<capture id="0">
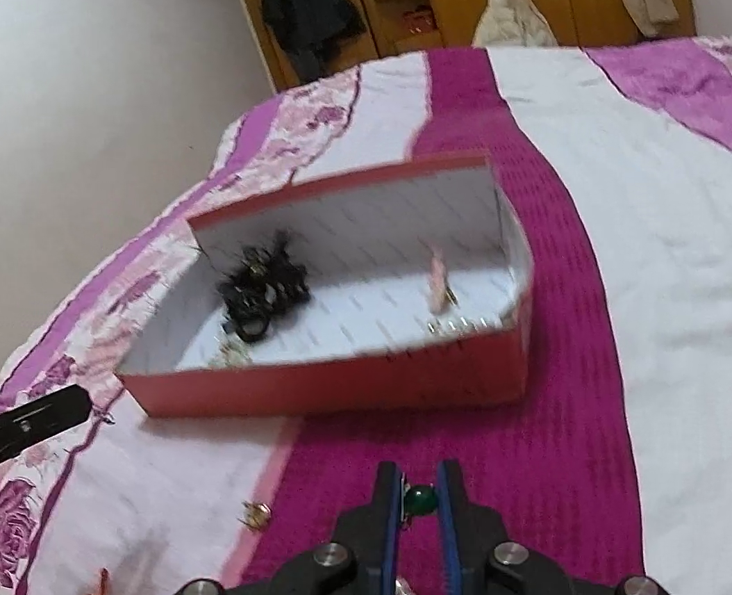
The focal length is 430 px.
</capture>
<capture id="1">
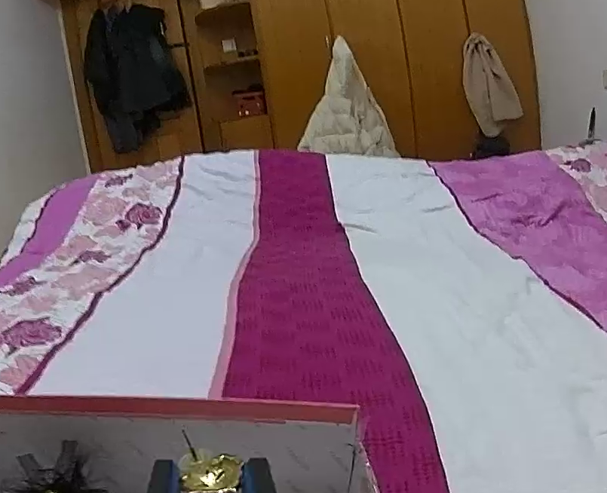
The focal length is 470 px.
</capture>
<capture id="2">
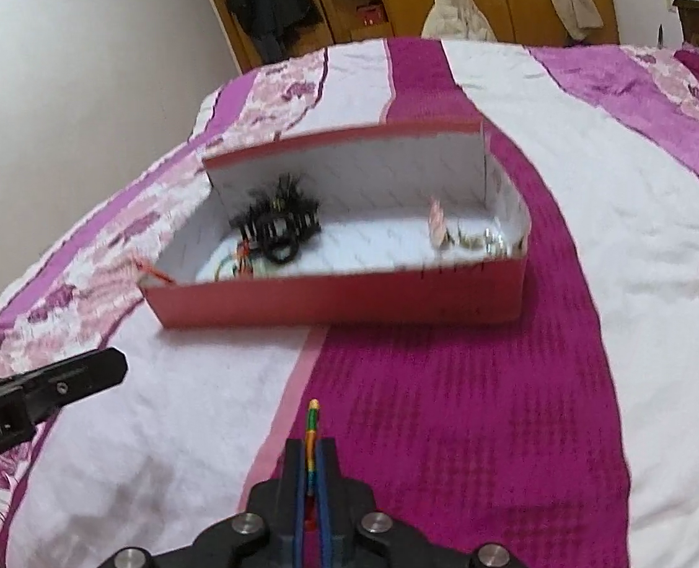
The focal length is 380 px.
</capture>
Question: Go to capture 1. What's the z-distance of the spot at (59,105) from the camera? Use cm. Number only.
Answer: 277.4

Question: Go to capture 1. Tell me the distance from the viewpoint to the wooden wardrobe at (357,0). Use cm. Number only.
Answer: 232.2

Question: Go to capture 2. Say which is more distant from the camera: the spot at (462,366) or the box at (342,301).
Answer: box at (342,301)

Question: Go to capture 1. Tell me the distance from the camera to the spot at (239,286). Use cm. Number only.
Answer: 66.2

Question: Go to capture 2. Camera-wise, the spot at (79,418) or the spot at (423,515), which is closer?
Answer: spot at (423,515)

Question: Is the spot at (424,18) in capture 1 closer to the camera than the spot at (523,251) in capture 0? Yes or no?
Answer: no

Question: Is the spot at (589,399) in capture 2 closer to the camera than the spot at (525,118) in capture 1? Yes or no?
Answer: yes

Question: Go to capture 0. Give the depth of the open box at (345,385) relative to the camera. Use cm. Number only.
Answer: 21.8

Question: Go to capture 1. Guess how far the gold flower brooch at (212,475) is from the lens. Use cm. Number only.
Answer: 11.0

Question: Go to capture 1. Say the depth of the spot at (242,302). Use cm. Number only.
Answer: 59.4

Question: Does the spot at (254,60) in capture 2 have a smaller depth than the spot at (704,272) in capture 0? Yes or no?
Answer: no

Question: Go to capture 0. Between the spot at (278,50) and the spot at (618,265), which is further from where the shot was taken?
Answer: spot at (278,50)

